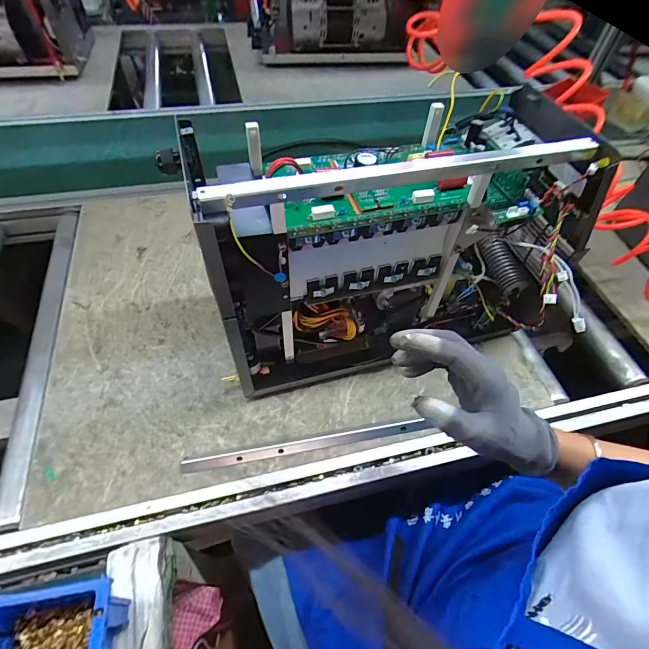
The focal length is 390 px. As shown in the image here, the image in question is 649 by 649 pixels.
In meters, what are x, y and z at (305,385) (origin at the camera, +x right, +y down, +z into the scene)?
(-0.028, 0.088, 0.555)

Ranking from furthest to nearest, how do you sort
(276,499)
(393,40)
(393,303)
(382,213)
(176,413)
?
1. (393,40)
2. (393,303)
3. (176,413)
4. (276,499)
5. (382,213)

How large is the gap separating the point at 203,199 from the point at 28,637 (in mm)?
413

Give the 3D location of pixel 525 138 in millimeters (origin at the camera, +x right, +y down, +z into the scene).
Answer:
(251, -232, 482)

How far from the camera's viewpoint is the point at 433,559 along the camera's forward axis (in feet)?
1.721

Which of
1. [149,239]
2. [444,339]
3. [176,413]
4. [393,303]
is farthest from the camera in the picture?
[149,239]

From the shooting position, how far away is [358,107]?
3.605 ft

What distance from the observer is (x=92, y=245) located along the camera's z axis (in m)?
0.708

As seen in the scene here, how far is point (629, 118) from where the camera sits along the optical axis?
101.8 cm

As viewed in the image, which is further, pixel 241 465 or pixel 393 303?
pixel 393 303

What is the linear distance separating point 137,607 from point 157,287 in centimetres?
45.1

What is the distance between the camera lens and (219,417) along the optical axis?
0.525 meters

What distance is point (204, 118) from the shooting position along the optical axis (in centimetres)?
104.5

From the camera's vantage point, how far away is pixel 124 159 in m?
0.904

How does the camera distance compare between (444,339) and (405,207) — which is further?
(405,207)

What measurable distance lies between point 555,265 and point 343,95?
3.312ft

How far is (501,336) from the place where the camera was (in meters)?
0.615

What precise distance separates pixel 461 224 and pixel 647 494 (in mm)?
309

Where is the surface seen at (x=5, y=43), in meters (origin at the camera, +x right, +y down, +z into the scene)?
(-0.842, -0.740, 1.033)

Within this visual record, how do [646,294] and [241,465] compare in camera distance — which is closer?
[241,465]

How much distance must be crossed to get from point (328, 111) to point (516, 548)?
3.553 ft

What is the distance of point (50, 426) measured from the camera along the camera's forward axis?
0.509 m

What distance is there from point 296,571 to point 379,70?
1.380 m
